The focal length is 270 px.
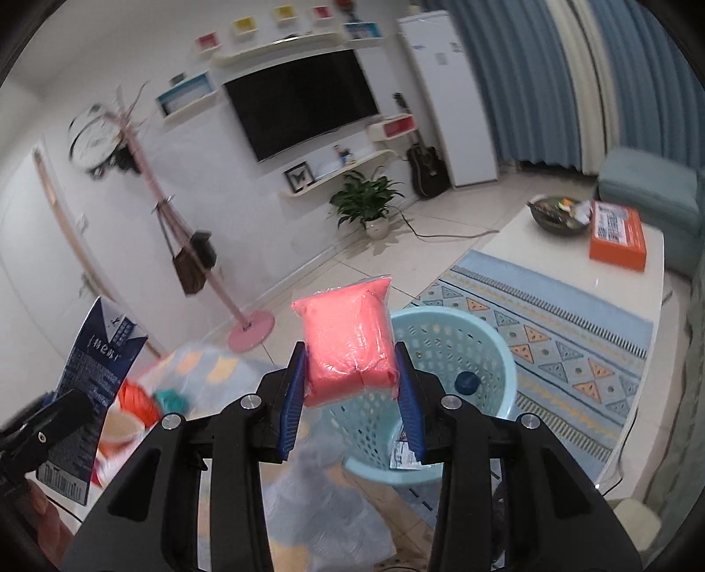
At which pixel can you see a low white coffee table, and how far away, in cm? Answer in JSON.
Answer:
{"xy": [573, 273], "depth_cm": 62.3}

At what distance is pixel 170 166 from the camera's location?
129.3cm

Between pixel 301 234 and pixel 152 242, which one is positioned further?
pixel 301 234

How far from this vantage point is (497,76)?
1.648 meters

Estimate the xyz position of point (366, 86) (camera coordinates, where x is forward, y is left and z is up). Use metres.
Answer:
(1.736, -0.115, 1.584)

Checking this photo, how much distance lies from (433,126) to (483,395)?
8.664ft

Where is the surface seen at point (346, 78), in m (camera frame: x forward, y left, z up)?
(1.626, 0.048, 1.581)

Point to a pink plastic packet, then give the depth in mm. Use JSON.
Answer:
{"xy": [348, 339], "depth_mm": 112}

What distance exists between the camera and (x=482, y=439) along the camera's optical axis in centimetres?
6.0

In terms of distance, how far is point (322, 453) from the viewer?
237mm

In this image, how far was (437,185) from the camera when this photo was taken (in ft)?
7.706

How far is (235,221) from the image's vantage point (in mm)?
1650

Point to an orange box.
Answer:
(617,238)

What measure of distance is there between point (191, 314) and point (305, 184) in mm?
1225

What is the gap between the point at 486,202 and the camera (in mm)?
1962

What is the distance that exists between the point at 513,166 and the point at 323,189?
6.311 feet

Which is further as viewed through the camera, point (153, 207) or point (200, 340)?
point (200, 340)

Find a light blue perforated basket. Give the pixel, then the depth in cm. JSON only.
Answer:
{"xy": [485, 352], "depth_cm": 34.4}

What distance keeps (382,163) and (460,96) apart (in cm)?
95.2

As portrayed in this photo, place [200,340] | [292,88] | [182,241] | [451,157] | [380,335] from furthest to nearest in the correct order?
[451,157] > [200,340] > [292,88] > [182,241] > [380,335]

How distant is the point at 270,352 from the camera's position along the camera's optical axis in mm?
1486
